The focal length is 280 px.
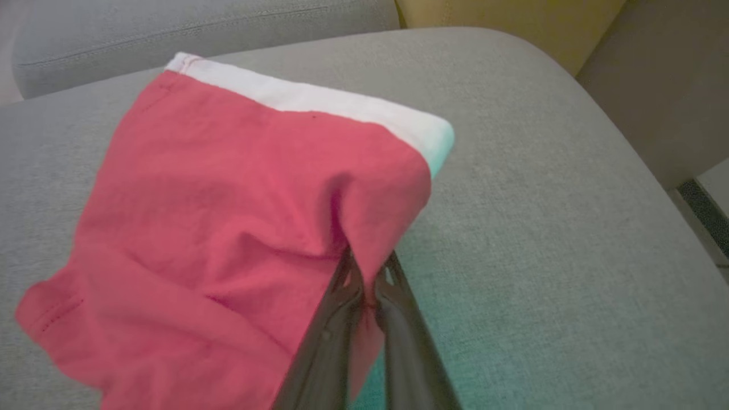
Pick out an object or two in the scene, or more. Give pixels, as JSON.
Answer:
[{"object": "garment", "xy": [227, 216]}]

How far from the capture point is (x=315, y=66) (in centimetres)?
24.5

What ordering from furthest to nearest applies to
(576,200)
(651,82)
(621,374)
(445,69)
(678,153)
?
(678,153) > (651,82) > (445,69) > (576,200) > (621,374)

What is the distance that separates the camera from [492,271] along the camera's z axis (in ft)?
0.501

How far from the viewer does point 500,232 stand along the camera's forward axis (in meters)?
0.163

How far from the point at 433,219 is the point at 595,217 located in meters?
0.103

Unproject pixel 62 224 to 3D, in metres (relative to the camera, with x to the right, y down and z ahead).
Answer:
(-0.187, -0.002, 0.165)

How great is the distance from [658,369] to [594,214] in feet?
0.292

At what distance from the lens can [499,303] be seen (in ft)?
0.477

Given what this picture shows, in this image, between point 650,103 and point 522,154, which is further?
point 650,103

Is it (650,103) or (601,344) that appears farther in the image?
(650,103)

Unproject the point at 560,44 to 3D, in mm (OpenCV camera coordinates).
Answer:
(292, -275, 406)

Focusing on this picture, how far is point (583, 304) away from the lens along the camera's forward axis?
0.146m

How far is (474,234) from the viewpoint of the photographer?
6.39 inches

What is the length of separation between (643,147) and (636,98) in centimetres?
8.3

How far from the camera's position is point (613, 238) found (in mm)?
165

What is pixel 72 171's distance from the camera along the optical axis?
18.6 cm

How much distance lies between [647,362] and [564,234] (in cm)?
7.5
